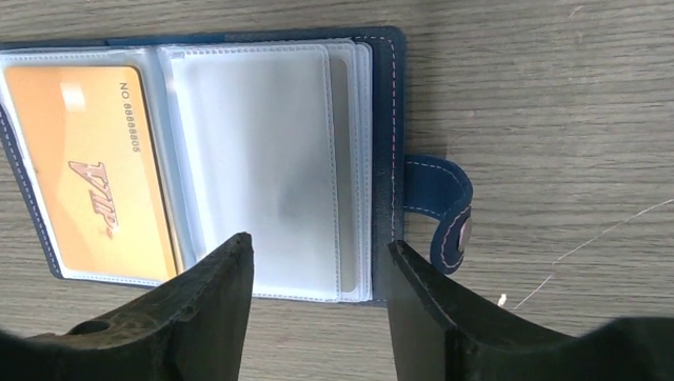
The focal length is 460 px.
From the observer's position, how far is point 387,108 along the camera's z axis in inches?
5.77

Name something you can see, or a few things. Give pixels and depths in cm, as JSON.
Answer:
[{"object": "tabletop", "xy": [593, 100], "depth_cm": 14.0}, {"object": "orange card", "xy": [94, 174], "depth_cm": 17.0}]

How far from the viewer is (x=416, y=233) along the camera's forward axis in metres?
0.168

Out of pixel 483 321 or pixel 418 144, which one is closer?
pixel 483 321

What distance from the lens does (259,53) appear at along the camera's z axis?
0.145 meters

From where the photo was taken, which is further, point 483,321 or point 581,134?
point 581,134

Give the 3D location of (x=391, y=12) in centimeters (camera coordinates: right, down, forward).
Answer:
(1.6, -5.5, 14.0)

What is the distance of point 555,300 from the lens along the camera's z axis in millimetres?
168

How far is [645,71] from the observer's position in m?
0.134

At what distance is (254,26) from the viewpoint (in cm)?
15.0

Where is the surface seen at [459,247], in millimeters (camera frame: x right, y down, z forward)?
(40, 19, 150)

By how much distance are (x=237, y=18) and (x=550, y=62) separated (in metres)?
0.099

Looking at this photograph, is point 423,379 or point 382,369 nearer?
point 423,379

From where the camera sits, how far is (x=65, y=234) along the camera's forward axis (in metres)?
0.186

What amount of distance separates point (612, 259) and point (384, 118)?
93 millimetres

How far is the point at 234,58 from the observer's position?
0.481ft

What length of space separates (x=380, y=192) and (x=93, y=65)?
107 millimetres

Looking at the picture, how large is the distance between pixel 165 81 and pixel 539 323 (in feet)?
0.531
